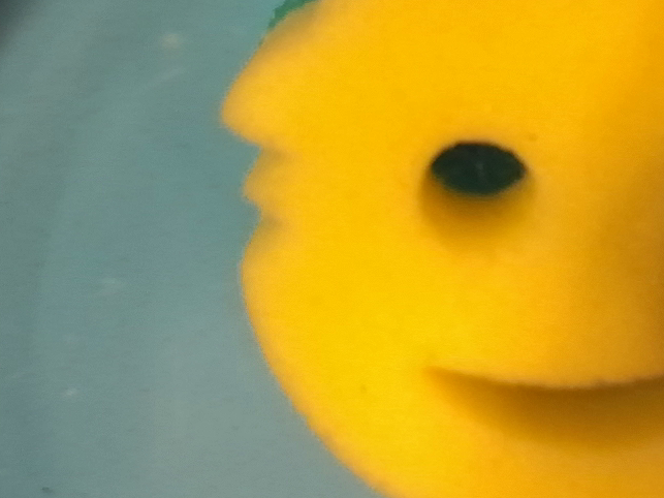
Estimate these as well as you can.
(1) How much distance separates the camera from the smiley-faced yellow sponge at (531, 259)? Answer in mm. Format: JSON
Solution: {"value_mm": 147}
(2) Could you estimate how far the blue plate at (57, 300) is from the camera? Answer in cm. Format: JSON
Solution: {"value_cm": 19.6}
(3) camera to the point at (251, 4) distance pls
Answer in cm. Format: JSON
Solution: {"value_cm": 17.2}
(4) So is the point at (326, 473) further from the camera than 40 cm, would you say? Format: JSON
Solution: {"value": false}
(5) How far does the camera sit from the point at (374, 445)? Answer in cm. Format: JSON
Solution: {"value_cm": 15.9}
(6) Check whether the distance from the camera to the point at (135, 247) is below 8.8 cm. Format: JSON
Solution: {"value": false}
